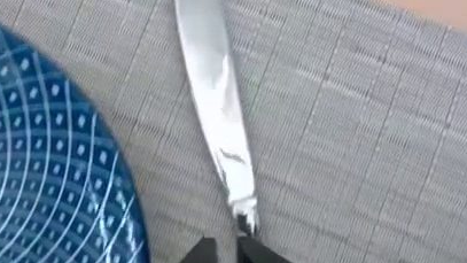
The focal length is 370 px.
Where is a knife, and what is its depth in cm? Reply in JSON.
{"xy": [200, 18], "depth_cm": 16.3}
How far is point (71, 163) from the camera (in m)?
0.146
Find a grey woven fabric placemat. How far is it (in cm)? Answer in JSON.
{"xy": [398, 113], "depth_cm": 16.0}
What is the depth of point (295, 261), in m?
0.157
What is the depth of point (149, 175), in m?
0.159
